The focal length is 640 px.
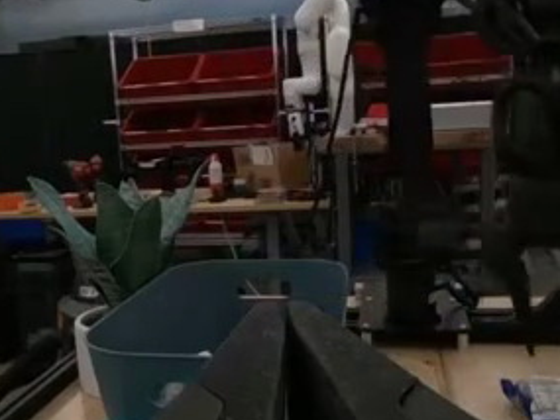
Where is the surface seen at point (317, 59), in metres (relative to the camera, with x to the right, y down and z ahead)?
(0.127, -0.527, 2.268)

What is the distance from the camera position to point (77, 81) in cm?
366.8

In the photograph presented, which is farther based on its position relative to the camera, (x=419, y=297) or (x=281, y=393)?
(x=419, y=297)

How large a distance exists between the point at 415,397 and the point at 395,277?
25.23 inches

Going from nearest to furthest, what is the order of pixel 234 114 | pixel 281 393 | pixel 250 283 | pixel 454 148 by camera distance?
pixel 281 393 < pixel 250 283 < pixel 454 148 < pixel 234 114

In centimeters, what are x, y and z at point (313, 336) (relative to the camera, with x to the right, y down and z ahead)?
(0.4, 1.7, 8.7)

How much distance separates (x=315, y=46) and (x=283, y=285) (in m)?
1.807

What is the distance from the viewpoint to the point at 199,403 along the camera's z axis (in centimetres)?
6.7

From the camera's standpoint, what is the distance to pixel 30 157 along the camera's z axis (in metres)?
3.699

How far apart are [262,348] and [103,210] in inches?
21.70

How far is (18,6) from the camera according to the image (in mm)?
4711

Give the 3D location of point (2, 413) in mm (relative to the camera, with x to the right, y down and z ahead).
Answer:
(-242, 178, 534)

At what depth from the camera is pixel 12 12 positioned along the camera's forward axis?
4.711 m

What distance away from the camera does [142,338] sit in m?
0.520

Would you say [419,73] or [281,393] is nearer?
[281,393]

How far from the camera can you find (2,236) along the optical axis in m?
2.831

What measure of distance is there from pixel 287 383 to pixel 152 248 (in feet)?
1.773

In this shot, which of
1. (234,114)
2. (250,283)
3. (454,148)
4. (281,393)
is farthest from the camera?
(234,114)

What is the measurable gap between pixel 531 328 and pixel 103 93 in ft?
11.000

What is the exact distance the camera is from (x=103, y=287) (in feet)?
2.079

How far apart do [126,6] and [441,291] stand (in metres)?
4.555

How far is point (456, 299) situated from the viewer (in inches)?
27.86

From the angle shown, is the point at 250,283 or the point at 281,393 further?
the point at 250,283
